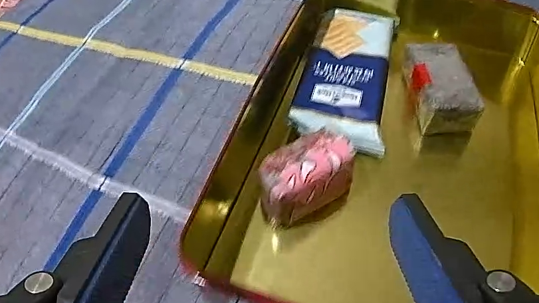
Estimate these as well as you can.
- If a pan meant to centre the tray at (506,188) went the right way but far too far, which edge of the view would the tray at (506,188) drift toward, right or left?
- Left
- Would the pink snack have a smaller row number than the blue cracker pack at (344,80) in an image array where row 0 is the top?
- No
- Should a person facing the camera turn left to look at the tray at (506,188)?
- Yes
